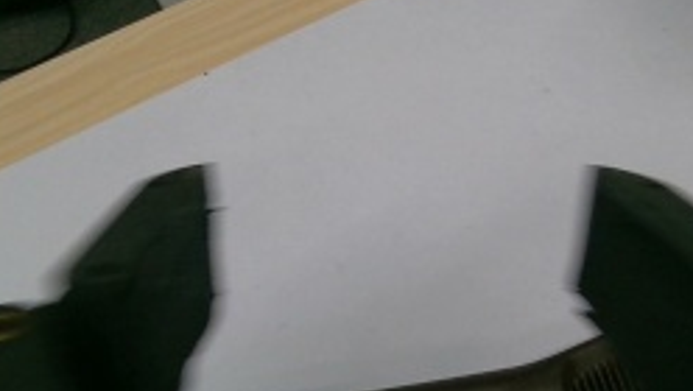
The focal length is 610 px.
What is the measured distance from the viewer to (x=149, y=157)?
0.276 meters

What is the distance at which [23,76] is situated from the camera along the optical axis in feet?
1.170

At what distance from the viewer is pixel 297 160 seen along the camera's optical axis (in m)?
0.262

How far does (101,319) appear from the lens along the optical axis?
7.1cm

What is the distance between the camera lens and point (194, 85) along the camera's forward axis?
0.302 m

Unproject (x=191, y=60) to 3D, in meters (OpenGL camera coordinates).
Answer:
(-0.087, 0.076, -0.345)

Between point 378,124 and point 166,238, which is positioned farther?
point 378,124

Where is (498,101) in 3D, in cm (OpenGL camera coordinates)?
(6.7, 4.1, -26.7)

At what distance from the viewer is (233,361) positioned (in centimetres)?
21.1

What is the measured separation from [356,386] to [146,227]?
0.133 meters

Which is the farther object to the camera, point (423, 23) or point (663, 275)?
point (423, 23)

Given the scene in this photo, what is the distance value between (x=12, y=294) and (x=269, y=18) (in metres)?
0.206

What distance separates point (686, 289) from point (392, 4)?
0.268m

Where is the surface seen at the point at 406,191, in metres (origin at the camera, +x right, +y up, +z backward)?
(0.024, 0.002, -0.245)

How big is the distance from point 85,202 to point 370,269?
0.429 ft

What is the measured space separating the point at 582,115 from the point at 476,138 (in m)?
0.046

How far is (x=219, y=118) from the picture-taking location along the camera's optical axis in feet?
0.933

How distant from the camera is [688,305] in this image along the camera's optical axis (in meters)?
0.075

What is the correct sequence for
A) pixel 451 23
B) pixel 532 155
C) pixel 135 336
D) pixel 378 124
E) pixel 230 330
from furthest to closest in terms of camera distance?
pixel 451 23 → pixel 378 124 → pixel 532 155 → pixel 230 330 → pixel 135 336

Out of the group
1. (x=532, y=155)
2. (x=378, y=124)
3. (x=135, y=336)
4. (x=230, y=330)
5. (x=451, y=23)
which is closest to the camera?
(x=135, y=336)

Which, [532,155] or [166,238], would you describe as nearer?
[166,238]

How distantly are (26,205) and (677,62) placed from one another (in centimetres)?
29.5

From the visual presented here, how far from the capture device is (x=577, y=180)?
0.776 feet
